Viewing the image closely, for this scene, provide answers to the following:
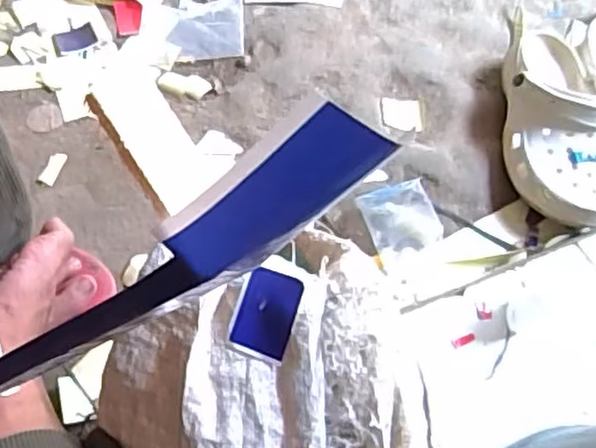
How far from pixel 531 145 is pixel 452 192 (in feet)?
0.32

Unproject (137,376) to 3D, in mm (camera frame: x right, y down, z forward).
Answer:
(-112, 105, 455)

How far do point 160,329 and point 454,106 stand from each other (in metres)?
0.50

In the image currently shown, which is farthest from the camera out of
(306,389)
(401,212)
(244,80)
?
(244,80)

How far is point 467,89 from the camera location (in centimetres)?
83.0

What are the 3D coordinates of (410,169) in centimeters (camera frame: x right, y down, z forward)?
(12.4, -6.3, 76.8)

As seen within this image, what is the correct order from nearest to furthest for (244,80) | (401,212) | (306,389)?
(306,389)
(401,212)
(244,80)

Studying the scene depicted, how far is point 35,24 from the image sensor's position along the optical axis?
0.86m

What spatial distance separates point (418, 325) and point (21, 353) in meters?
0.47

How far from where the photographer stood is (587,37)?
33.87 inches

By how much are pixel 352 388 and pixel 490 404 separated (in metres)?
0.17

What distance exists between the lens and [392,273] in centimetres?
71.8

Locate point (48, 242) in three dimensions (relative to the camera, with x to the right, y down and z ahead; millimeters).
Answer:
(-233, 18, 592)

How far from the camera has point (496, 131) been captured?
0.80m

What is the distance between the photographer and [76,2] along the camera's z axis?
0.89 m

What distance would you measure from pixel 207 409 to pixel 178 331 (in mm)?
53

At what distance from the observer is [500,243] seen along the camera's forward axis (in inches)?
29.65

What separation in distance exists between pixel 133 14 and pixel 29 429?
61.5 centimetres

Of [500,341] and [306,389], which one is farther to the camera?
[500,341]

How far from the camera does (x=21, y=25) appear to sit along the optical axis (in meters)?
0.86

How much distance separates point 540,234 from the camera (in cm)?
76.6

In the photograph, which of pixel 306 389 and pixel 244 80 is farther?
pixel 244 80
